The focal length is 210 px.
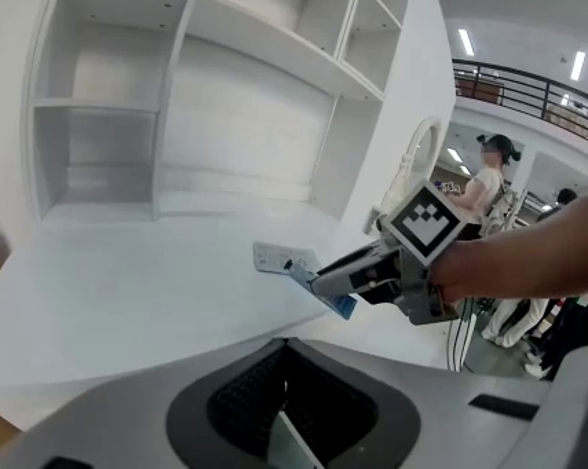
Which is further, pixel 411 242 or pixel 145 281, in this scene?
pixel 145 281

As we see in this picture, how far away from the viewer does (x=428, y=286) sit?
21.2 centimetres

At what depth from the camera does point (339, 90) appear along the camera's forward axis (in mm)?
730

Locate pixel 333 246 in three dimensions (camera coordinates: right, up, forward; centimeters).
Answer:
(11.6, -3.6, 60.0)

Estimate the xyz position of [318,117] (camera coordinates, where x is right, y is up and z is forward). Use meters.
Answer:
(0.113, 0.518, 0.852)

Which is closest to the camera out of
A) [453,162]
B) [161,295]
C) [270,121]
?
[161,295]

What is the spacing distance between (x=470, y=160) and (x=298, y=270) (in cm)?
565.6

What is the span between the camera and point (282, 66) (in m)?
0.623

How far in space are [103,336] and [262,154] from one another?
0.755 meters

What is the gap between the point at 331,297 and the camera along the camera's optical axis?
27.2cm

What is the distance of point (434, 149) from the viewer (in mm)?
1726

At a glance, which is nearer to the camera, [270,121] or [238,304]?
[238,304]

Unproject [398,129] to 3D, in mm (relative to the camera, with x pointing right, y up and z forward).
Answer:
(715, 710, 1260)

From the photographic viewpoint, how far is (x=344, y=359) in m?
0.082

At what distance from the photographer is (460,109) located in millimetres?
3047

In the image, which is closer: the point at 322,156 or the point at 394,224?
the point at 394,224

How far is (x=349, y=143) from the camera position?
2.731 ft

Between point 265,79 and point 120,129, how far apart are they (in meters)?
0.508

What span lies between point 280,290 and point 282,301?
2.6 centimetres

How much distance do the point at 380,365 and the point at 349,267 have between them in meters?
0.182

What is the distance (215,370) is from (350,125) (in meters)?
0.947

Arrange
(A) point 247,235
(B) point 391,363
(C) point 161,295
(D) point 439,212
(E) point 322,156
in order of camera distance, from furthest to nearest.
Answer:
(E) point 322,156
(A) point 247,235
(C) point 161,295
(D) point 439,212
(B) point 391,363

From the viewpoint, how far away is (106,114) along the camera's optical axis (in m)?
0.414
